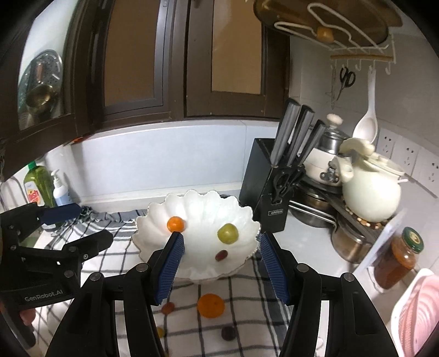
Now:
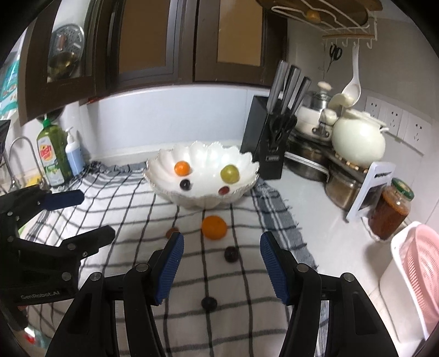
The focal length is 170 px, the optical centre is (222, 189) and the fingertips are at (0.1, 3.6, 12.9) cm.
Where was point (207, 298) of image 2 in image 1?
out of view
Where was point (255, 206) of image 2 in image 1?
[255, 271]
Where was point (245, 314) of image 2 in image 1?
out of view
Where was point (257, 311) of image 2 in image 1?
out of view
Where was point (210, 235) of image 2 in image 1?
[206, 314]
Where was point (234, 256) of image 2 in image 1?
[231, 337]
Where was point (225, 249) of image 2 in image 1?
[223, 327]
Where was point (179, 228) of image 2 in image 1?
[174, 302]
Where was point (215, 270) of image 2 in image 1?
[212, 348]
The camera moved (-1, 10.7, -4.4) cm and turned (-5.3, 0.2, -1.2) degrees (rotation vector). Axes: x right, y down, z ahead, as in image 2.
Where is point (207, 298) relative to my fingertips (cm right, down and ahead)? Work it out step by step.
Same point in image 1: out of view, so can't triangulate
Depth: about 19.7 cm
Right of the camera: about -2.0 cm
Down from the camera: about 15.0 cm
Offset = (right, down, depth) - fingertips = (-2.0, 15.0, 19.7) - (0.1, 3.6, 12.9) = (-2.1, 11.4, 6.8) cm
Would the fingertips close on that exact spot? no
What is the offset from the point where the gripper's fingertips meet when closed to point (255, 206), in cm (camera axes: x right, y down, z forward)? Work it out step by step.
Same point in image 1: (255, 271)
Lens distortion: too large to triangulate
Depth: about 38.5 cm
Right of the camera: about 7.7 cm
Down from the camera: about 3.9 cm
Offset = (right, down, depth) - fingertips = (7.7, 3.9, 38.5) - (0.1, 3.6, 12.9) = (7.6, 0.3, 25.6) cm
Would the fingertips close on that exact spot? no
